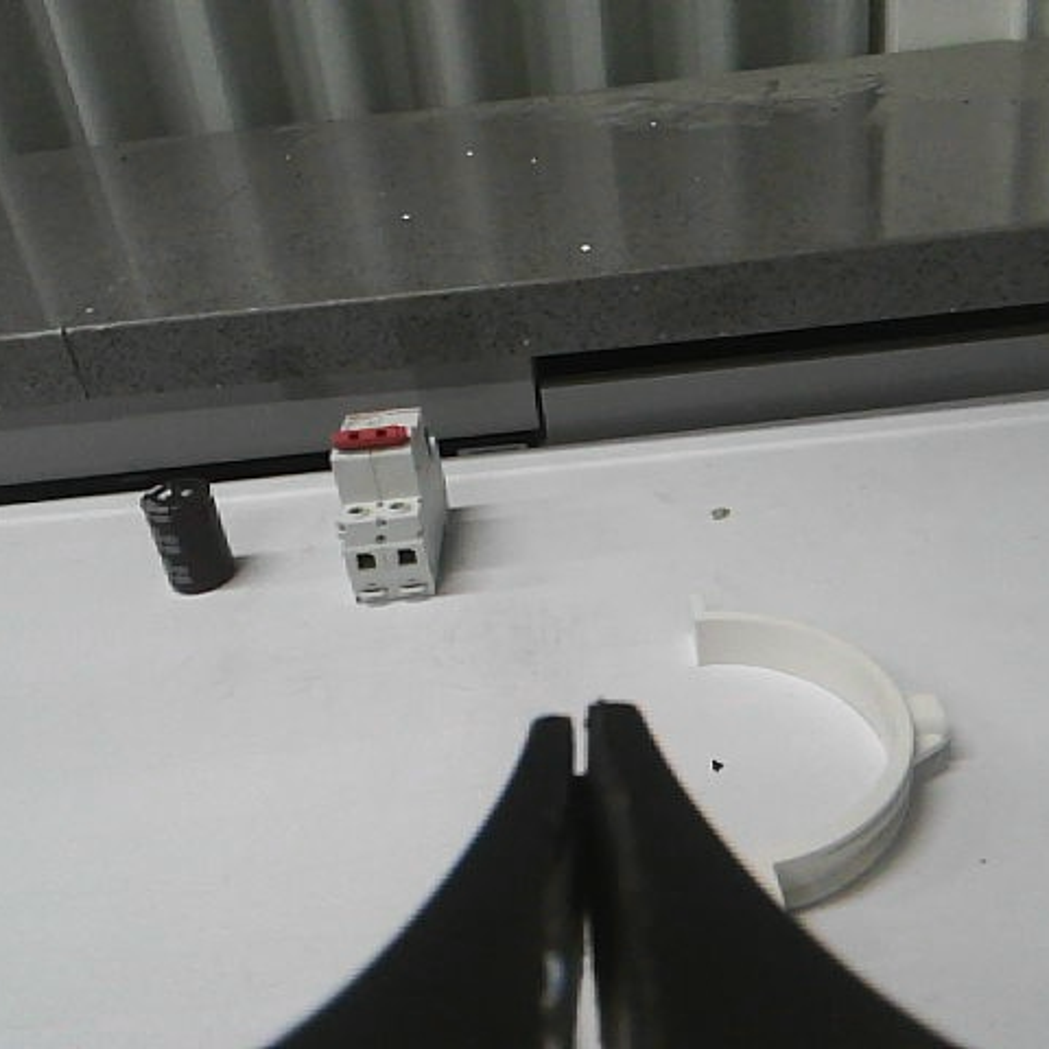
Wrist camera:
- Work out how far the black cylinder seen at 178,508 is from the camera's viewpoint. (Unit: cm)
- 47.6 centimetres.
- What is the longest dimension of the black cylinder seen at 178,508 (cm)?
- 5.3 centimetres.
